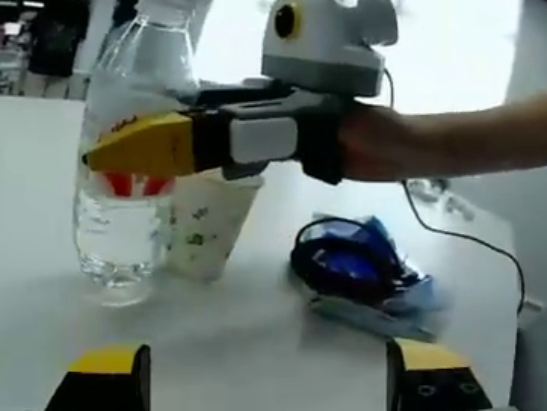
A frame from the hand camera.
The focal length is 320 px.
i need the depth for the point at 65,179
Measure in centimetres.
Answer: 31.4 centimetres.
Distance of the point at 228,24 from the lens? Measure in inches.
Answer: It's about 145.2 inches away.
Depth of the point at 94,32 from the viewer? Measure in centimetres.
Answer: 404.7 centimetres or so.
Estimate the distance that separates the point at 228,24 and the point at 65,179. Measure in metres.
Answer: Straight line: 4.110 metres.
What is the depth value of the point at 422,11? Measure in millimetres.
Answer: Its depth is about 2189 millimetres.
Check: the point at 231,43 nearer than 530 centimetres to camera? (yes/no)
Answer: yes
